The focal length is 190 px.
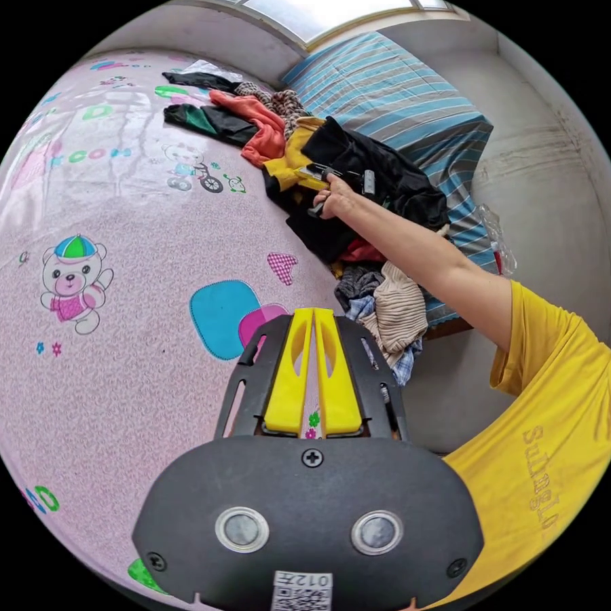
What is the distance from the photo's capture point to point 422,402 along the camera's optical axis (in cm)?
198.1

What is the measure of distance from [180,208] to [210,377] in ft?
1.103

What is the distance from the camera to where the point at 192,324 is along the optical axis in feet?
0.929

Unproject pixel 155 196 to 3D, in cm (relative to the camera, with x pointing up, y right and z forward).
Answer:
(22.3, -30.1, 27.4)

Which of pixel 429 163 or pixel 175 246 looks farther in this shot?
pixel 429 163

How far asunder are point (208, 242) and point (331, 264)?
1.471 feet

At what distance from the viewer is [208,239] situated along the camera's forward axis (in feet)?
1.148

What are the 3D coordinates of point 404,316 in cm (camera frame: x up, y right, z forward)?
(-3.9, 37.0, 64.9)

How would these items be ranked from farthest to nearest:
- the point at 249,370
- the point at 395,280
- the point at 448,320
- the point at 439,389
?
1. the point at 439,389
2. the point at 448,320
3. the point at 395,280
4. the point at 249,370

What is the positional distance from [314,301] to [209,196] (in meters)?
0.398

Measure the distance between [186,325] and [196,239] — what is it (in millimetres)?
174

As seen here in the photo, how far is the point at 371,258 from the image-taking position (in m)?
0.732

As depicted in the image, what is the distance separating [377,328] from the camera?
2.014 feet

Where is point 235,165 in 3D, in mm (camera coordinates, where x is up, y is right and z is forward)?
(429, -212, 472)

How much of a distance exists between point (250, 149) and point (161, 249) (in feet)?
1.671

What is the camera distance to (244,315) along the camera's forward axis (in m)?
0.367

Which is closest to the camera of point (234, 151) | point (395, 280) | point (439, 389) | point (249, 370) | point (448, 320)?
point (249, 370)

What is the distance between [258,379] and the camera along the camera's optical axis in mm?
76

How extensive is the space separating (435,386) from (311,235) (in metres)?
2.333

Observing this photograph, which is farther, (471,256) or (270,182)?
(471,256)

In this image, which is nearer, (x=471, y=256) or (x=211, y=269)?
(x=211, y=269)

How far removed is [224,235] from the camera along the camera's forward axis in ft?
1.255

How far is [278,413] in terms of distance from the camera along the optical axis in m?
0.064
